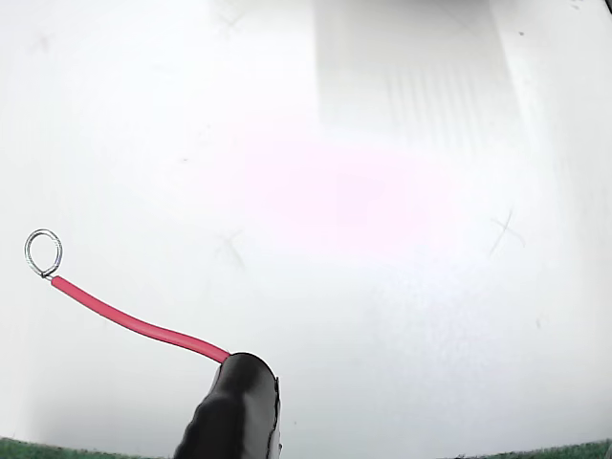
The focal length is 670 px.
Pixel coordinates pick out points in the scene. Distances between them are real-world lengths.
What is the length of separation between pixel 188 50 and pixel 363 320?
0.494ft

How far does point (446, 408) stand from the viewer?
0.229m

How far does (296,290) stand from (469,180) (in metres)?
0.084

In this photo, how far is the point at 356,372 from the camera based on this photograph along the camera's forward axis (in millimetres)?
235

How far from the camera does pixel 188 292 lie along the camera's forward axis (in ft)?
0.806

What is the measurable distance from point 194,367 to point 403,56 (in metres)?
0.165

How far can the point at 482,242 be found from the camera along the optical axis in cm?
25.5

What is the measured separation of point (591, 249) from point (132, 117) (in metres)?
0.206

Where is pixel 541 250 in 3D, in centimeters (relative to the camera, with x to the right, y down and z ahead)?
(8.8, 0.7, 25.3)

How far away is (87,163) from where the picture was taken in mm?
269

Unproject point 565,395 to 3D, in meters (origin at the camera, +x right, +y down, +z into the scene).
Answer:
(0.093, 0.063, 0.229)

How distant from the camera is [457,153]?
0.271m

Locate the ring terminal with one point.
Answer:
(43, 252)

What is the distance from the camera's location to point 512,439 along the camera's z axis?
0.223 m

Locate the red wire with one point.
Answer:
(139, 326)

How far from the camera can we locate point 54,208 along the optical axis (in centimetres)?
26.0
